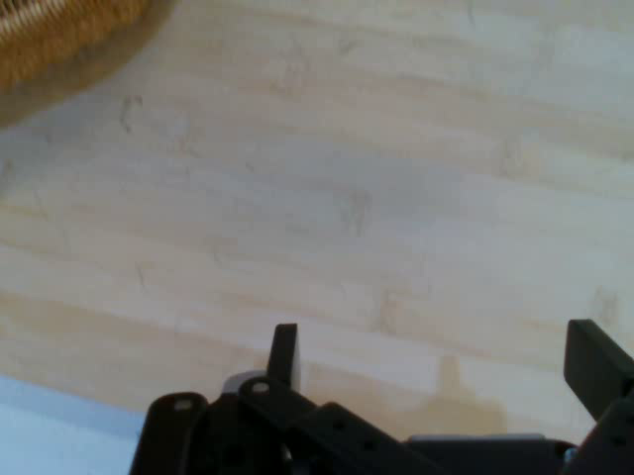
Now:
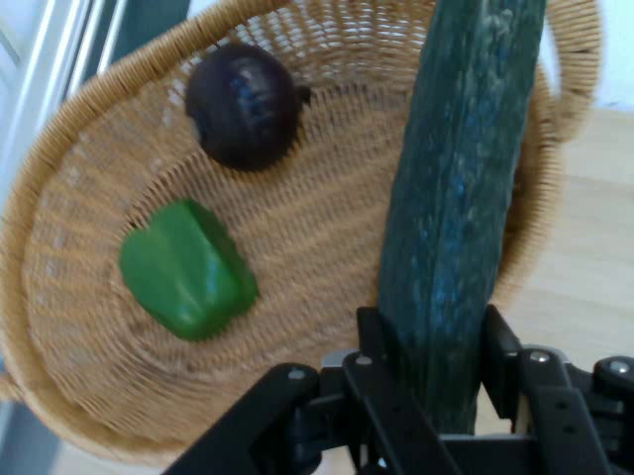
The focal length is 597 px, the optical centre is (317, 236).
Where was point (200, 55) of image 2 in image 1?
out of view
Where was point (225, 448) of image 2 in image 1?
on the gripper
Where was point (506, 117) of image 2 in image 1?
out of view
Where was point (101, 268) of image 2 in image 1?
out of view
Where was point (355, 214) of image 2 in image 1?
out of view
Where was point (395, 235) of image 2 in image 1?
out of view
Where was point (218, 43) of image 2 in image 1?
out of view
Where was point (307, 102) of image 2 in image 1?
out of view
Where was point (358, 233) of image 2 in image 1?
out of view
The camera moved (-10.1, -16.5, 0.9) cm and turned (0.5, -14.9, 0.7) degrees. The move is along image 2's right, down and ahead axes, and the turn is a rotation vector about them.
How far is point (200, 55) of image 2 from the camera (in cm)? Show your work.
Match in image 1: out of view, so can't triangulate
Estimated depth ~ 40.5 cm
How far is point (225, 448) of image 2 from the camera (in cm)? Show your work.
Match in image 1: it moves with the camera, so can't triangulate
Estimated depth ~ 10.7 cm
